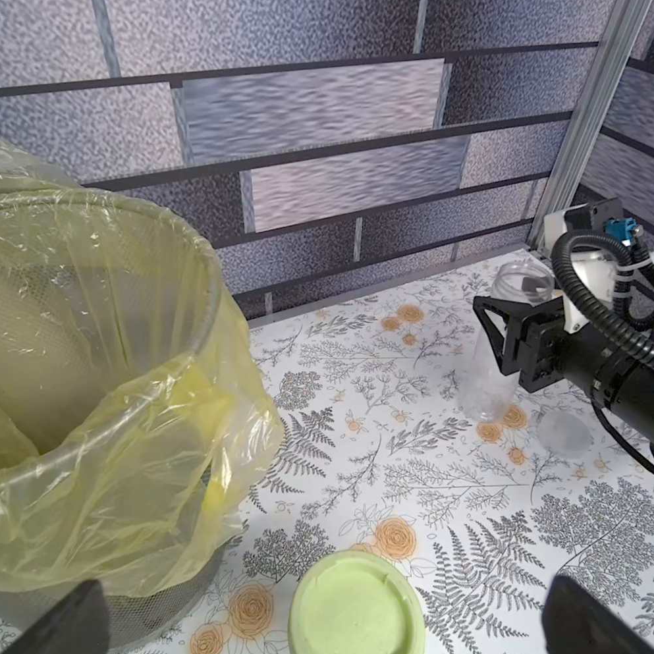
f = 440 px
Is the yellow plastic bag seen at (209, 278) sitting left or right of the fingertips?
Left
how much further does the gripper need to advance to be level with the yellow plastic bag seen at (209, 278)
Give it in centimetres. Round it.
18 cm
